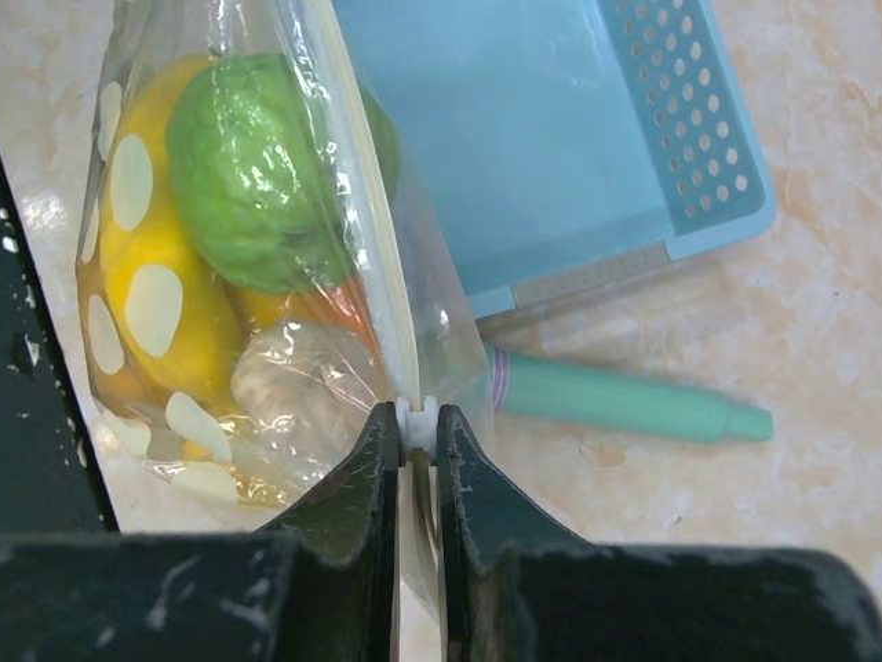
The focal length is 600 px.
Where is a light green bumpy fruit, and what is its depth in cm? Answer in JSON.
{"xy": [255, 189], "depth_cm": 16.1}
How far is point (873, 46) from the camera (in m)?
0.405
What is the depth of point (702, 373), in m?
0.369
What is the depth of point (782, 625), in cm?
3.0
